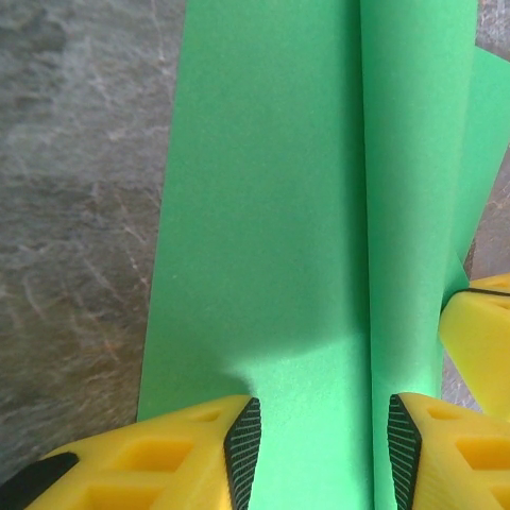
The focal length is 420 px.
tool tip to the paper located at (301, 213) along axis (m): 0.006
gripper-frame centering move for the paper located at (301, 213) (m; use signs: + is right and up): -0.004, 0.045
